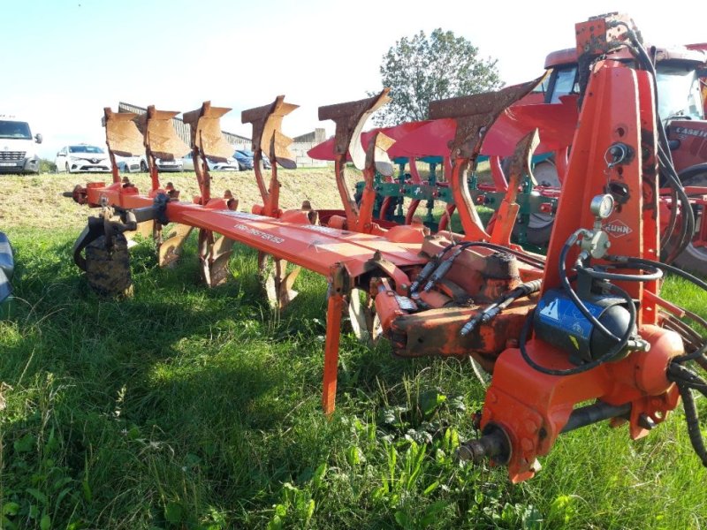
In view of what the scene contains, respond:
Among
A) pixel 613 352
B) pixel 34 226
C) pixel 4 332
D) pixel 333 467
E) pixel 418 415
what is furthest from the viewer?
pixel 34 226

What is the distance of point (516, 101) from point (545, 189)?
12.9ft

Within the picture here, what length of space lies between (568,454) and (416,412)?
73cm

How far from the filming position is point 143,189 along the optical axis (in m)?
10.1

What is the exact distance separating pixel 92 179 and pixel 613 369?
1294 cm

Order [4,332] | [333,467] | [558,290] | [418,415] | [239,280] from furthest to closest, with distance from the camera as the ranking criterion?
[239,280]
[4,332]
[418,415]
[333,467]
[558,290]

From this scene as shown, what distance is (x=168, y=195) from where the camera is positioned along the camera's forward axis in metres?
4.29

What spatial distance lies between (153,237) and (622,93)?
5001 mm

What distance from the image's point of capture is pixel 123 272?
3889 millimetres

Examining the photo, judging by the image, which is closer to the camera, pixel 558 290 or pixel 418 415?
pixel 558 290

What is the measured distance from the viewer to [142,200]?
4.51m

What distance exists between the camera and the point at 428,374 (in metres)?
2.96

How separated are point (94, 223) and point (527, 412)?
3328mm

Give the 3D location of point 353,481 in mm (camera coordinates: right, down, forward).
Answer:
(-2, 873, 2076)

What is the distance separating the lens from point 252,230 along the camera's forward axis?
126 inches

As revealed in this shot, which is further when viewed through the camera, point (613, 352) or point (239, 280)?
point (239, 280)

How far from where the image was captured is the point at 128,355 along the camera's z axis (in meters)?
3.14

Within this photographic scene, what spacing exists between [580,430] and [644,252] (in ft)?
3.56

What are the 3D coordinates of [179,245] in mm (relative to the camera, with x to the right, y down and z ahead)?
(-1710, -196, 5082)

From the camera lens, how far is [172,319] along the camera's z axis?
12.4ft

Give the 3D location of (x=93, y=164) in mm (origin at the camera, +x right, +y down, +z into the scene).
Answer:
(-8296, -3197, 16453)

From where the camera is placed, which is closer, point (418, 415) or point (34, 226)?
point (418, 415)

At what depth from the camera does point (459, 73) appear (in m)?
23.4
